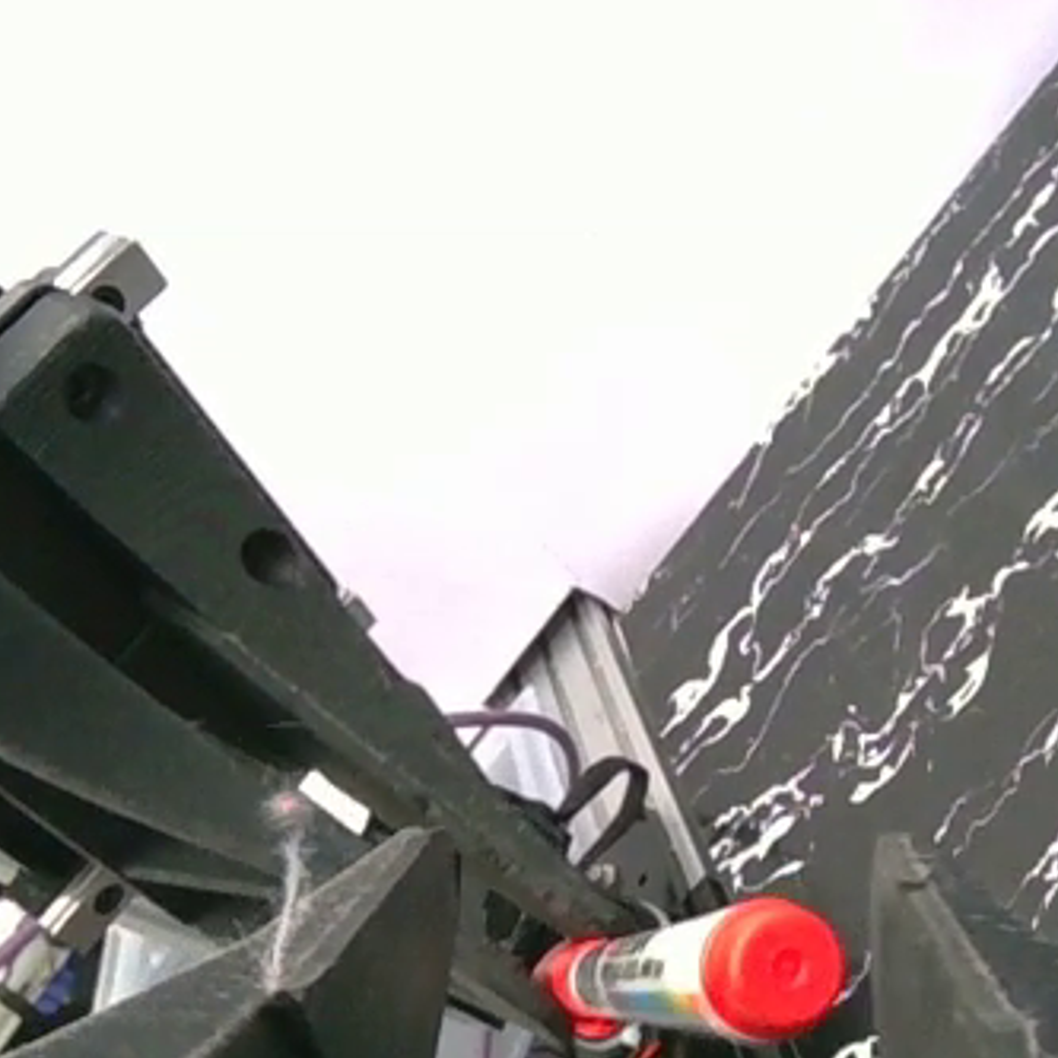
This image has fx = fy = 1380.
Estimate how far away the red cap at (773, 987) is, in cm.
10.6
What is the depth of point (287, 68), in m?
0.650
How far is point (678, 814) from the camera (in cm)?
63.4
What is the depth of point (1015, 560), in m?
0.534
